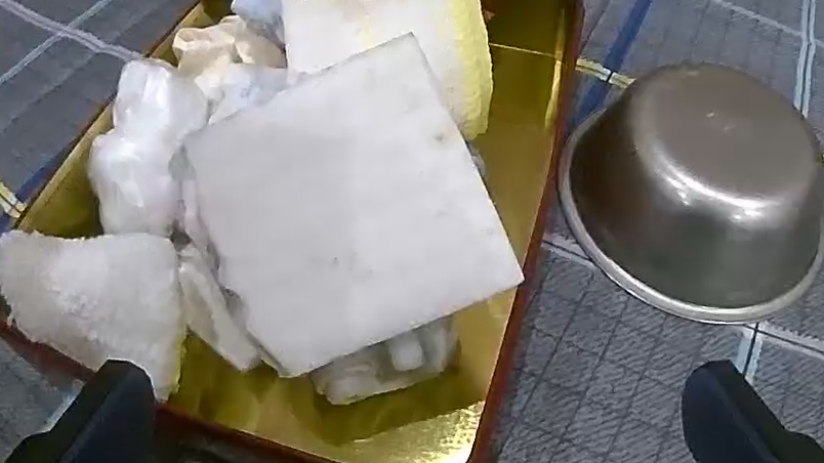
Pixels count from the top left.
<question>how wide the white foam block @ (345, 206) is?</question>
<answer>6.9 cm</answer>
<question>In this picture, how far from the camera is the white foam block @ (345, 206)?</question>
<answer>15.6 cm</answer>
